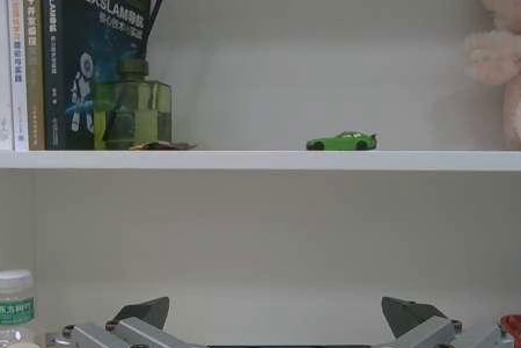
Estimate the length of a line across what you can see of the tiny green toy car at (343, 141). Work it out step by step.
Actual span ≈ 7.9 cm
Endpoints: (308, 141), (376, 141)
Apparent span = 376 - 308 = 68 px
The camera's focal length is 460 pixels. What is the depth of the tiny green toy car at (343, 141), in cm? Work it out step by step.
Depth = focal length × actual span / apparent span = 460 × 7.9 / 68 = 53.4 cm
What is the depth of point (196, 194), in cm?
70.4
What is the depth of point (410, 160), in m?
0.43
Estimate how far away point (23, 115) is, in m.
0.53
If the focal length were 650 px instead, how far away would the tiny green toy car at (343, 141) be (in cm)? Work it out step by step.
Depth = focal length × actual span / apparent span = 650 × 7.9 / 68 = 75.5 cm
